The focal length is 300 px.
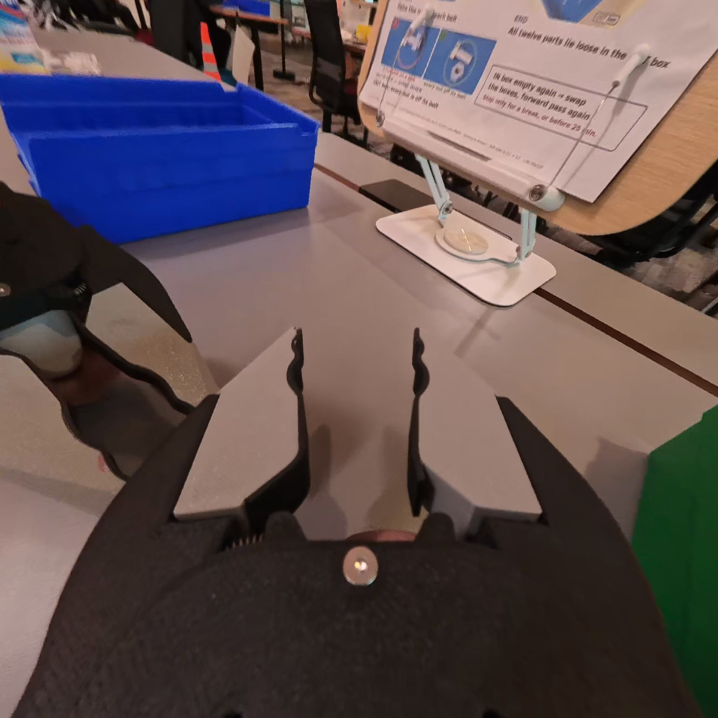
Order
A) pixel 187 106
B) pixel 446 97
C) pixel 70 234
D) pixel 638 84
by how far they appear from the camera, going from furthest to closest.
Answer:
pixel 187 106 → pixel 446 97 → pixel 638 84 → pixel 70 234

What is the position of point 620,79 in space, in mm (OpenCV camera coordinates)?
(170, -182, 197)

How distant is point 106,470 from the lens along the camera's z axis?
114mm

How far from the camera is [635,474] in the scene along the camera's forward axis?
229 millimetres

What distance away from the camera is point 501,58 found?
0.819 feet

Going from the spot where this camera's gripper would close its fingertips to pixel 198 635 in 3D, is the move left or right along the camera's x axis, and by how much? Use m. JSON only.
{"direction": "left", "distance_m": 0.022}

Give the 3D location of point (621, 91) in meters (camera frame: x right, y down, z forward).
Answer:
(0.181, -0.184, 0.207)

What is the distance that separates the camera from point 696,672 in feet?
0.364

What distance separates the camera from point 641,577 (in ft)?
0.171

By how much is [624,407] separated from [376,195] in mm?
451

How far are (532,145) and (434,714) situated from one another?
1.079 ft

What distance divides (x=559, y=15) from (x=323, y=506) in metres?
0.383

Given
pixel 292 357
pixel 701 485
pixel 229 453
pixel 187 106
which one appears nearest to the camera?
pixel 229 453

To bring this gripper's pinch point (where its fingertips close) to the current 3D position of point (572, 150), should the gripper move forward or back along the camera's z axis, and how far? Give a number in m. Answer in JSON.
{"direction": "forward", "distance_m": 0.070}

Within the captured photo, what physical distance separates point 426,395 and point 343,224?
1.284 ft

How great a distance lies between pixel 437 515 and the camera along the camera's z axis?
0.060m

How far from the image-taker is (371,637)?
0.042 metres

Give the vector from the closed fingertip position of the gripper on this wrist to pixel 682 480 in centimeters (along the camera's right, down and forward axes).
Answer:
(19.9, 8.9, 3.2)

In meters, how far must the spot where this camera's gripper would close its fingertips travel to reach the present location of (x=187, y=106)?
0.506

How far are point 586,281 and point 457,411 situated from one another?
0.454 m

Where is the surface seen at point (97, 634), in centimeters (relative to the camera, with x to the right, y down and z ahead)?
(-3.9, 4.1, 4.5)

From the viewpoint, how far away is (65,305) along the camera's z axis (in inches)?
5.14

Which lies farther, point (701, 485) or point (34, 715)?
point (701, 485)

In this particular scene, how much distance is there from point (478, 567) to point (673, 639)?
0.528 feet

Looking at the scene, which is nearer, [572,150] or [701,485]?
[701,485]

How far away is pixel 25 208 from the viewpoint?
12.8 centimetres

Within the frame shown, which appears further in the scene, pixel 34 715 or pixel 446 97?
pixel 446 97
